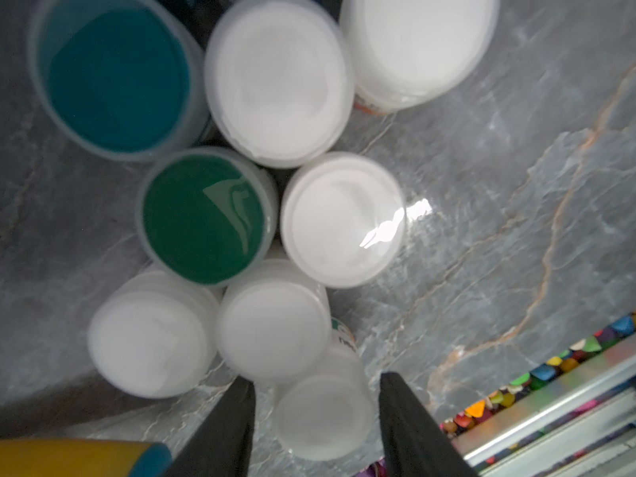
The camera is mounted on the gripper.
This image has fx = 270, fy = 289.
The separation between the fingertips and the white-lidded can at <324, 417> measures 13 mm.
